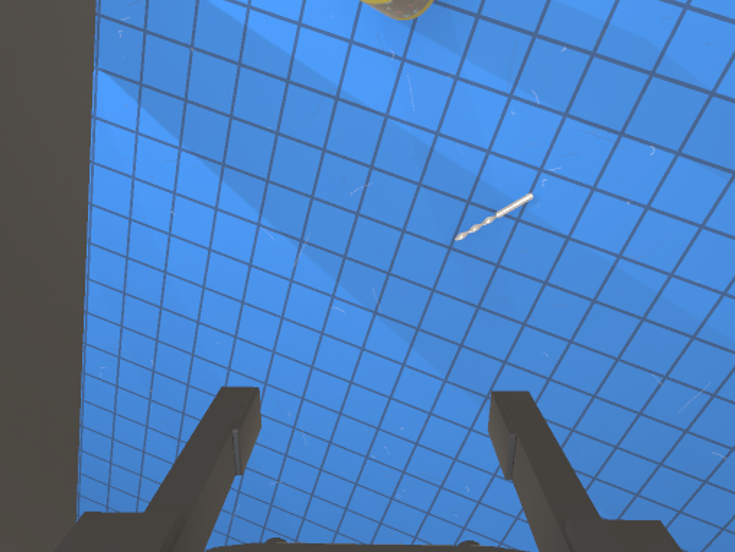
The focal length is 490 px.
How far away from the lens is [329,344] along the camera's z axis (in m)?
0.441

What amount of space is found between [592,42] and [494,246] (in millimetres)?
149

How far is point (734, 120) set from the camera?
1.001 ft

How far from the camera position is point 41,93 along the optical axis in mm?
1457

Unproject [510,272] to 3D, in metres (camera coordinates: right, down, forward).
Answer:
(0.112, -0.003, 0.377)

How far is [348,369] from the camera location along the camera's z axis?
44.6 cm

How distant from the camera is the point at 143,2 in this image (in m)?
0.365

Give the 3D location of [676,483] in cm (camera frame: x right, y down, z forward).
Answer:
(26.7, 17.9, 41.2)

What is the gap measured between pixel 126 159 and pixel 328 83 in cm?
19.2

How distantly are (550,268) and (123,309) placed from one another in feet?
1.305

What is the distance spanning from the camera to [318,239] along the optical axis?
40.4cm

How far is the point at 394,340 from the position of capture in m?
0.423

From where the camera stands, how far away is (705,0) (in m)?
0.286

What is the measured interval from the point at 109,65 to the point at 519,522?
0.543m

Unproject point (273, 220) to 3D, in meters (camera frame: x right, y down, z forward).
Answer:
(-0.078, -0.046, 0.408)

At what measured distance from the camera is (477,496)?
1.533 ft
